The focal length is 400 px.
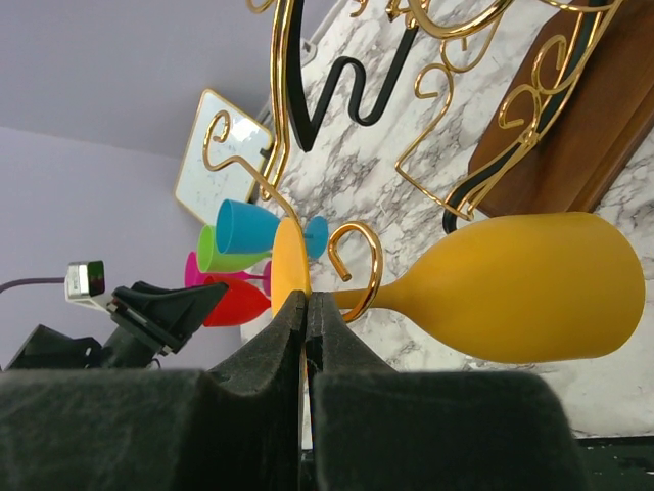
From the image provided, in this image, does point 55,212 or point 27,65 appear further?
point 55,212

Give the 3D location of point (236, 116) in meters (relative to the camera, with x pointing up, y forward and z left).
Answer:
(0.284, 0.868, 0.200)

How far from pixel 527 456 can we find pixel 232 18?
0.868 metres

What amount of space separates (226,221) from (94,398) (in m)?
0.634

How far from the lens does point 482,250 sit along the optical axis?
0.570 feet

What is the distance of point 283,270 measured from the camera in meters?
0.183

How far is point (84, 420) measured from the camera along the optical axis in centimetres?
3.2

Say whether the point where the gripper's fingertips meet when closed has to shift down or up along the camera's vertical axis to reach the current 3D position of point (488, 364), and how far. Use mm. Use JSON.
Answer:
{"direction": "down", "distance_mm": 100}

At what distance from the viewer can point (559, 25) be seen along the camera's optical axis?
1.188 feet

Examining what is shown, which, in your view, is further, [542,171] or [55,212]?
[55,212]

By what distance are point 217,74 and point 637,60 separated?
2.505 ft

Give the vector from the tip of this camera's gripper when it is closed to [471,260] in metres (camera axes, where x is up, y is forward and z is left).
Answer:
(0.013, 0.023, -0.068)

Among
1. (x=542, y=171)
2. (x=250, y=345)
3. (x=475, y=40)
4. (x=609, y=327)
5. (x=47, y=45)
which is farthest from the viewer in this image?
(x=47, y=45)

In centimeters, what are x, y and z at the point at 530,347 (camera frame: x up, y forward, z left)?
(-4.2, 16.8, -8.5)

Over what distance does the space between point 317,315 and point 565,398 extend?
0.328 m

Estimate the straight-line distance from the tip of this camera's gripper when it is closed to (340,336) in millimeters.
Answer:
52

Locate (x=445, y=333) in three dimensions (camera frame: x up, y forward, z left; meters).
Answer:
(-0.038, 0.175, -0.051)

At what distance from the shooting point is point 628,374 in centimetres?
30.7

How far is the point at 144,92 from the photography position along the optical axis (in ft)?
2.848

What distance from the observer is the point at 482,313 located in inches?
6.52

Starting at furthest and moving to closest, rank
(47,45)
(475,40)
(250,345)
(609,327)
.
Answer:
(47,45) > (475,40) > (609,327) > (250,345)

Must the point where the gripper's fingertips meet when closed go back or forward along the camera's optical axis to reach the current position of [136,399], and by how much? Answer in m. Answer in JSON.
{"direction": "back", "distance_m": 0.117}

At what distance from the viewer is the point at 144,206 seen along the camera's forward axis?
0.982 meters

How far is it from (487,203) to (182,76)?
717mm

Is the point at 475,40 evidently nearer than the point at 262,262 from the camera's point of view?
Yes

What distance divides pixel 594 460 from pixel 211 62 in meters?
0.881

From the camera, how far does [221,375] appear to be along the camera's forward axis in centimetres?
7.3
